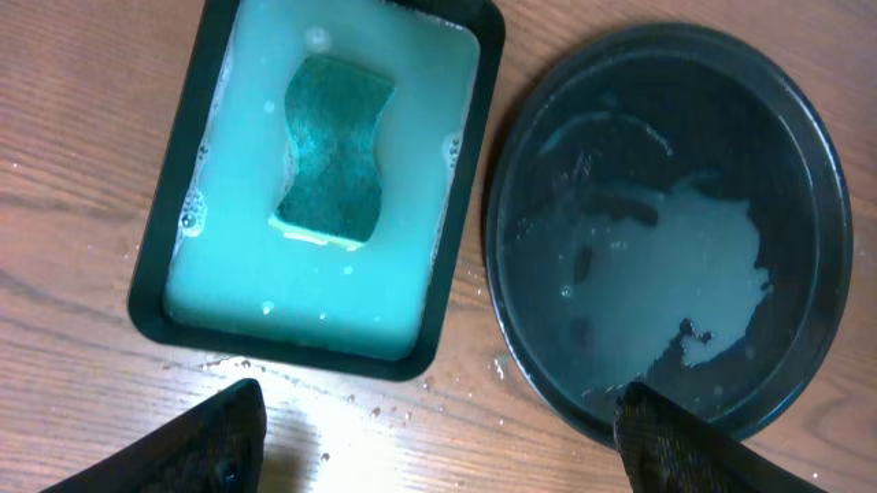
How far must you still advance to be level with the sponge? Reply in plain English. Around 0.215 meters forward.
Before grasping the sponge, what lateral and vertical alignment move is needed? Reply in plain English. Adjust 0.072 meters to the left and 0.001 meters up.
